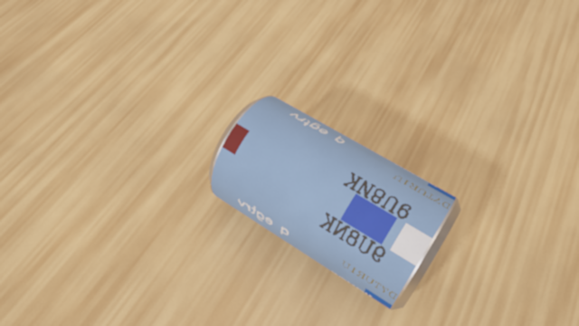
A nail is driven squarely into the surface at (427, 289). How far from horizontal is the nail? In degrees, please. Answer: 90
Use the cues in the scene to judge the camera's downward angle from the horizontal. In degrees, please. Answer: 56
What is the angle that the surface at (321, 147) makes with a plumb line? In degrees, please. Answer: 83
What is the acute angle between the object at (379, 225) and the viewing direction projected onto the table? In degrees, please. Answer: 59
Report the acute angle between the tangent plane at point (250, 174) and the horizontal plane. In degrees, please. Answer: 48
